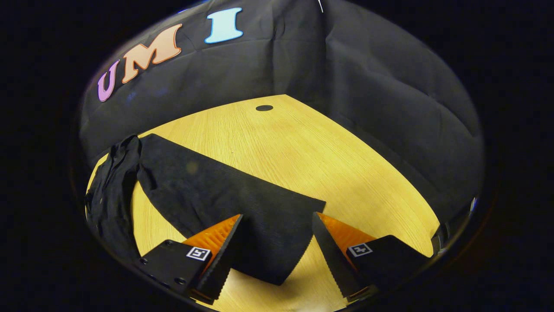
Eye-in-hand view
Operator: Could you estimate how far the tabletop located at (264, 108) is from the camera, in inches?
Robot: Somewhere near 15.8 in.
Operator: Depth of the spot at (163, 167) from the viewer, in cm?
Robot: About 21.7 cm from the camera.
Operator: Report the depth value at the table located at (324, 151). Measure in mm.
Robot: Roughly 237 mm from the viewpoint.
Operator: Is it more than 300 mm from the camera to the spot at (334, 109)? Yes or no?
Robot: yes
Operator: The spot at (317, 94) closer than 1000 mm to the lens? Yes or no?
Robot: yes
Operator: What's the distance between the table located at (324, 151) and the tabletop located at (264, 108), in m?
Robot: It's about 0.271 m.
